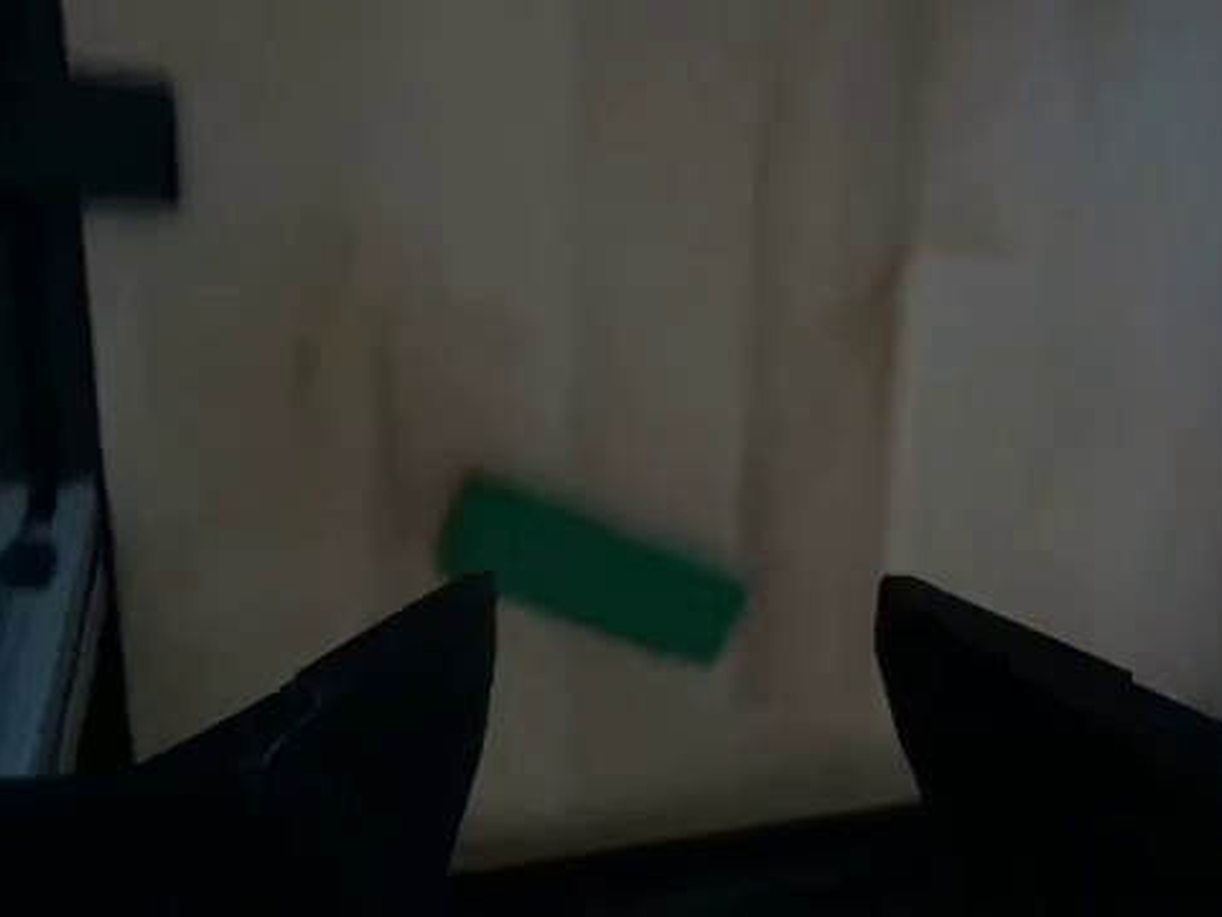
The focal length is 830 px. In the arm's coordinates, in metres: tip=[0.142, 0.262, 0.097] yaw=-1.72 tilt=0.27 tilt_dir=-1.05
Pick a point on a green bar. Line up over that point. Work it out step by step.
Green bar: pixel (594, 574)
Spot straight below the gripper: (566, 454)
Gap right in the image ~ 0.004 m
Gap up in the image ~ -0.029 m
Image right, in the arm's axes = (cos(yaw), sin(yaw)) = (cos(-1.72), sin(-1.72)) = (-0.149, -0.989)
Image up, in the arm's axes = (-sin(yaw), cos(yaw)) = (0.989, -0.149)
Move = gap right * image right + gap up * image up = 0.004 * (-0.149, -0.989) + (-0.029) * (0.989, -0.149) = (-0.029, 0.000) m
New position = tip + move = (0.142, 0.262) + (-0.029, 0.000) = (0.113, 0.262) m
Distance to move = sqrt((-0.029)**2 + 0.000**2) = 0.029 m
Lined up already (within 0.02 m)? 0.029 >= 0.02, so no
